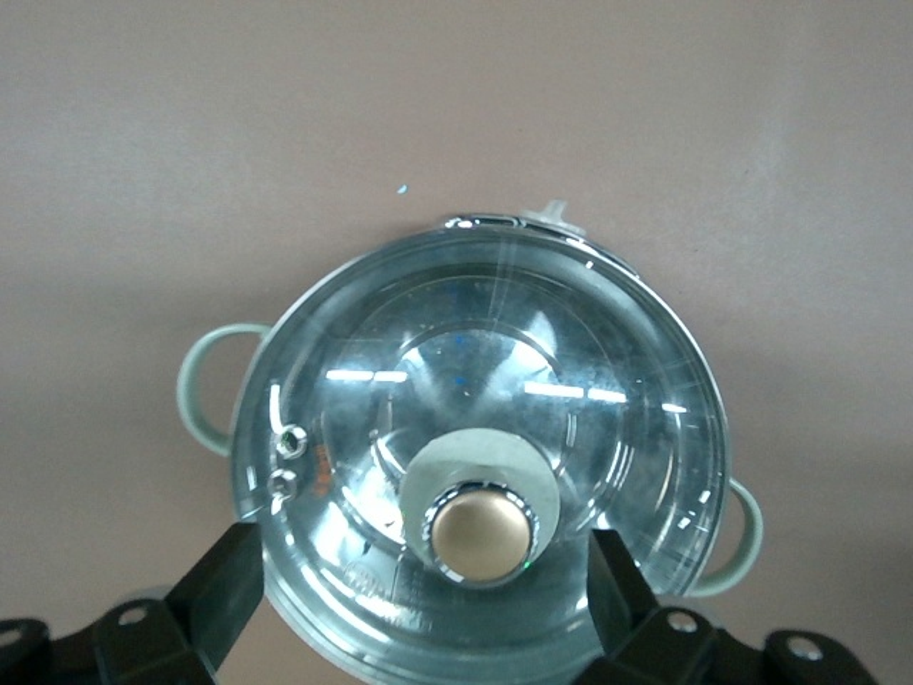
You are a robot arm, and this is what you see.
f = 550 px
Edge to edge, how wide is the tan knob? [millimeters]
37 millimetres
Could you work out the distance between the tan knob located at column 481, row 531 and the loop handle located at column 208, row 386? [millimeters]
270 millimetres
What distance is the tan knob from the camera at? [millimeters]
206 millimetres
